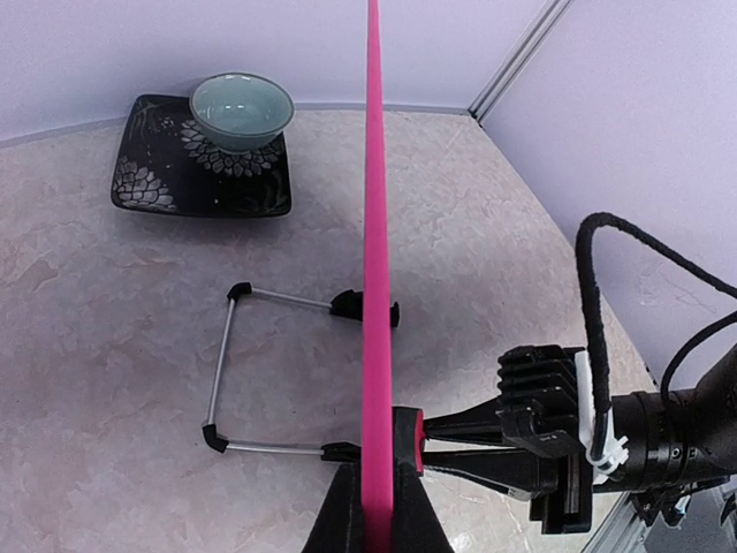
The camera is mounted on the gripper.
which farther the surface at (662, 365) or the surface at (453, 389): the surface at (662, 365)
distance camera to the surface at (54, 342): 27.1 centimetres
more distant of the surface at (98, 509) / the surface at (412, 154): the surface at (412, 154)
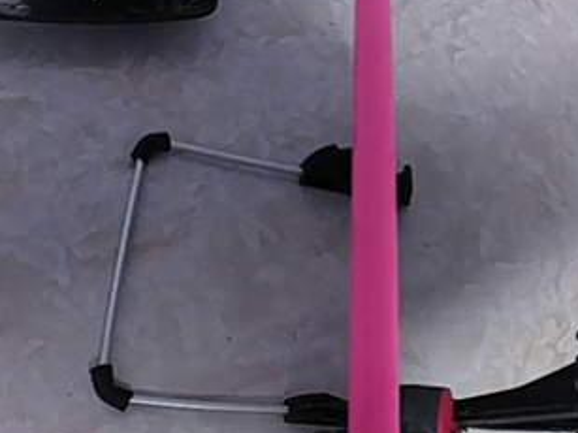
which farther the surface at (492, 74) or the surface at (104, 349): the surface at (492, 74)
distance camera to the surface at (64, 384): 31.6 centimetres
more distant of the surface at (529, 170) / the surface at (132, 189): the surface at (529, 170)
